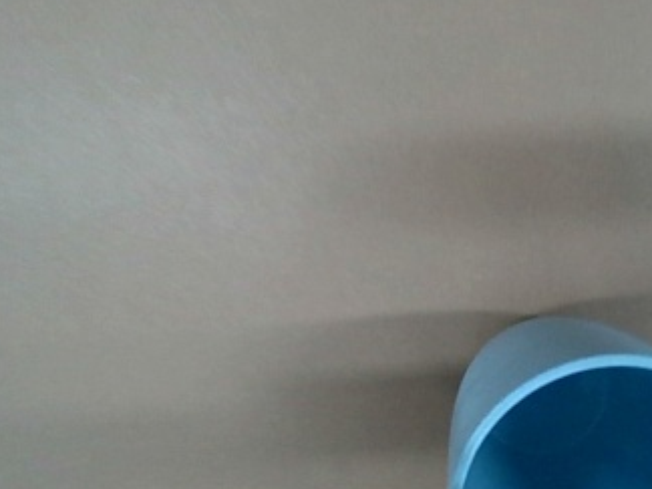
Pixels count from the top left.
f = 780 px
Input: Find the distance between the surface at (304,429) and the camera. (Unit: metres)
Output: 0.279 m
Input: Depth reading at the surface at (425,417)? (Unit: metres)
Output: 0.274 m
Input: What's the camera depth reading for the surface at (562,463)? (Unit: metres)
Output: 0.260 m
